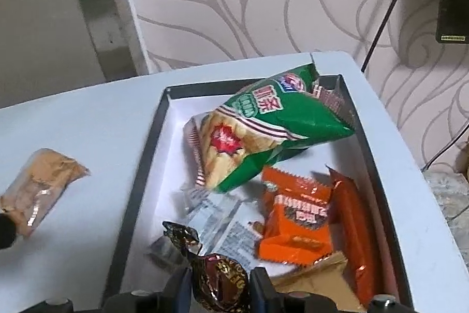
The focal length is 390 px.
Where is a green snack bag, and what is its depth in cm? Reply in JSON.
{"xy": [283, 114], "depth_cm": 26.5}
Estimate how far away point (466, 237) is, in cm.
63.6
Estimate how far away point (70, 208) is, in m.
0.326
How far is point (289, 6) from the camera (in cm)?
52.4
